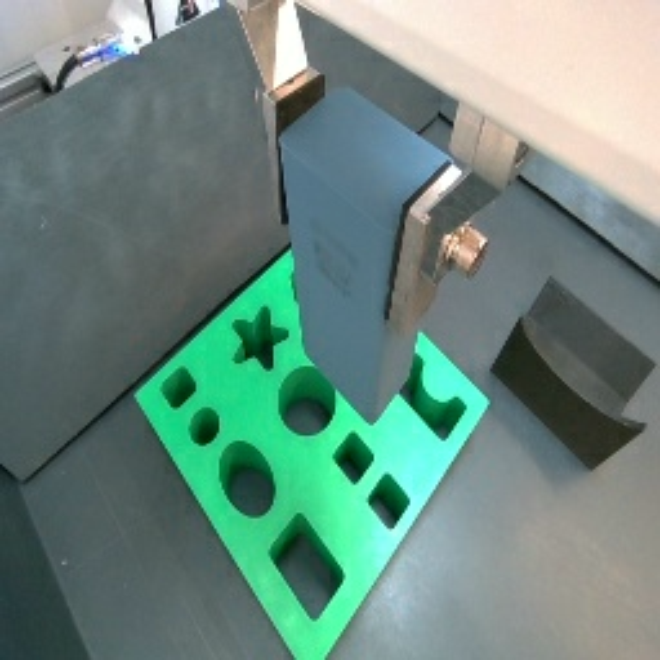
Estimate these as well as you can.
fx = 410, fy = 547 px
Prompt: Tell which is farther away: point (638, 467) or the plain grey-blue rectangular block at (349, 246). Answer in a sentence.
Response: In terms of distance to the camera, between point (638, 467) and the plain grey-blue rectangular block at (349, 246) the larger belongs to point (638, 467).

Prompt: distance camera point (632, 460)
Answer in a sentence.
Response: The distance from the camera to point (632, 460) is 15.8 inches.

Prompt: Need to know if point (60, 171) is further from the camera than point (323, 52). Yes or no?
Response: No.

Prompt: What is the distance between the camera and point (284, 297)? Answer in a sentence.
Response: Along the camera's viewing axis, point (284, 297) is 16.2 inches out.

Prompt: Camera distance of point (114, 202)? Answer in a sentence.
Response: In this image, the depth of point (114, 202) is roughly 15.3 inches.

Prompt: Please tell me the depth of point (210, 328) as seen from the camera. Answer in a sentence.
Response: The camera is separated from point (210, 328) by 15.5 inches.

Prompt: The plain grey-blue rectangular block at (349, 246) to point (632, 460), how far? Reply in plain English.
Response: Straight-line distance, the plain grey-blue rectangular block at (349, 246) to point (632, 460): 16.4 inches.

